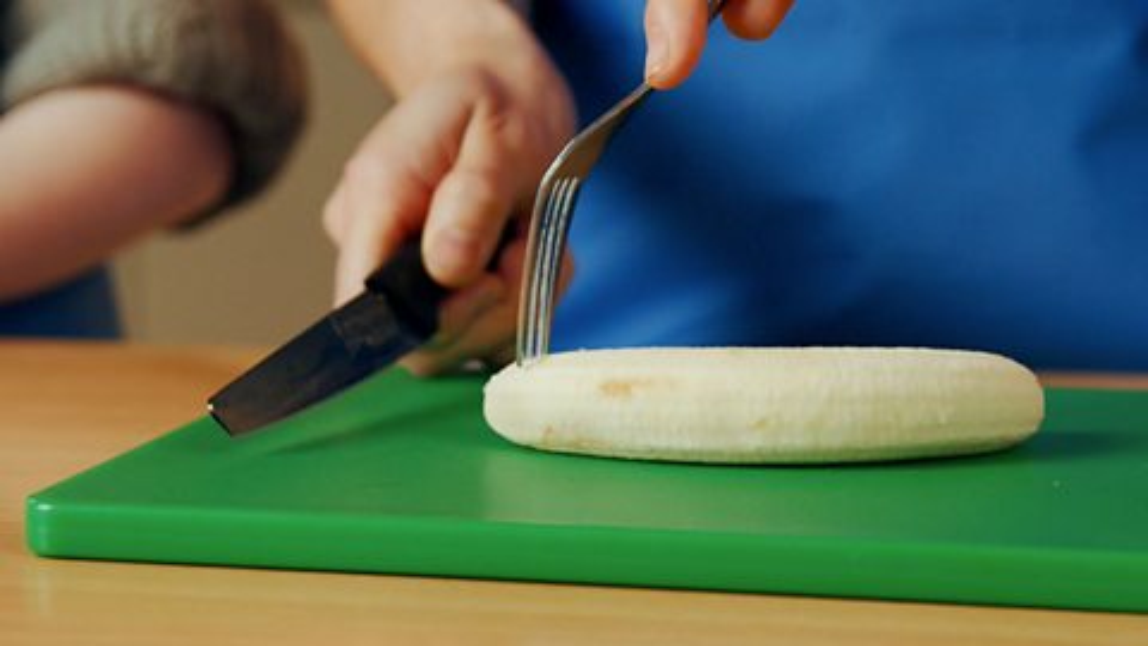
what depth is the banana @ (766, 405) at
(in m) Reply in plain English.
I'd estimate 0.776 m.
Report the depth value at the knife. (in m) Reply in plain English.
Estimated at 0.880 m.
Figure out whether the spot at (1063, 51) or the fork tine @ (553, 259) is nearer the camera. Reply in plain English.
The fork tine @ (553, 259) is the nearer one.
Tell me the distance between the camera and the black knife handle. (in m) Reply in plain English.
It's roughly 0.930 m from the lens.
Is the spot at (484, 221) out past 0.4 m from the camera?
yes
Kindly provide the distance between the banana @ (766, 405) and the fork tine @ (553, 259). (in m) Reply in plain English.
Just about 0.128 m.
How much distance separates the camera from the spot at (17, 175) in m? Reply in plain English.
It's about 1.167 m away.
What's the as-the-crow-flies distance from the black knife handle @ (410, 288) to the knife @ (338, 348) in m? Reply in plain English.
~0.056 m
